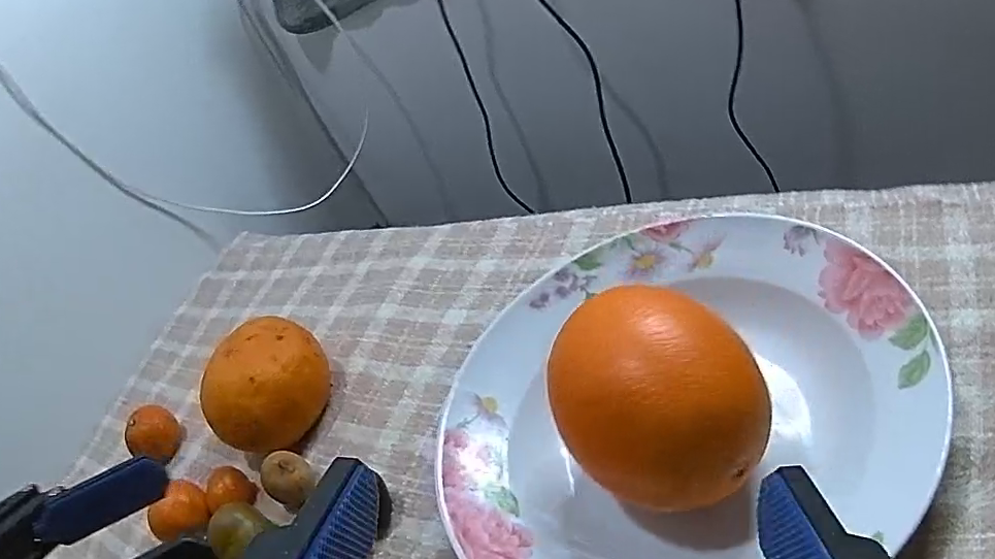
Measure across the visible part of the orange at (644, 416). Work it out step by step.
Physical size ~ 6.0 cm
Edges: (593, 481), (724, 317)
Size in pixels = sqrt((724 - 593)**2 + (481 - 317)**2) = 210 px
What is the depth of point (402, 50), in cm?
52.6
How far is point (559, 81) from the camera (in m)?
0.51
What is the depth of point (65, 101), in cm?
37.5
